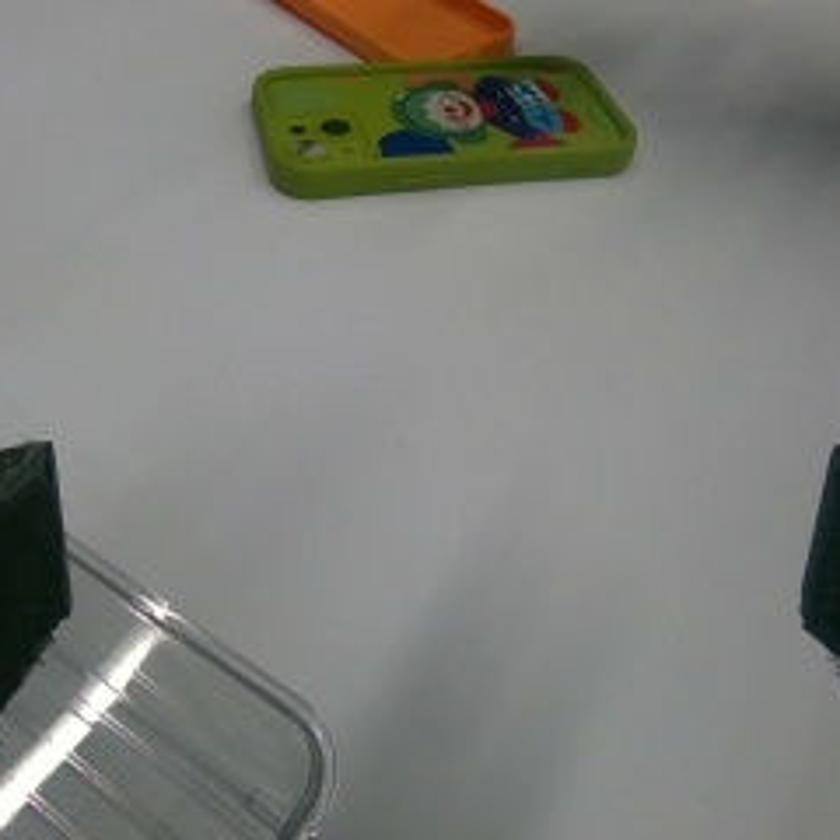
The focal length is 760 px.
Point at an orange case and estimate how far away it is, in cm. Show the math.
Position in the image: (376, 36)
Edges: (323, 31), (512, 31)
Size in pixels = 512 - 323 = 189 px
True size ~ 9.3 cm
Distance from the camera = focal length * true size / size in pixels = 760 * 9.3 / 189 = 37.4 cm
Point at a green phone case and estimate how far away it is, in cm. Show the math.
Position in the image: (484, 120)
Edges: (261, 135), (625, 116)
Size in pixels = sqrt((625 - 261)**2 + (135 - 116)**2) = 364 px
True size ~ 14.9 cm
Distance from the camera = focal length * true size / size in pixels = 760 * 14.9 / 364 = 31.1 cm
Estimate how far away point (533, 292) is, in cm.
25.9
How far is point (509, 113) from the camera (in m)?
0.31
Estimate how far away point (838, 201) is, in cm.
30.8
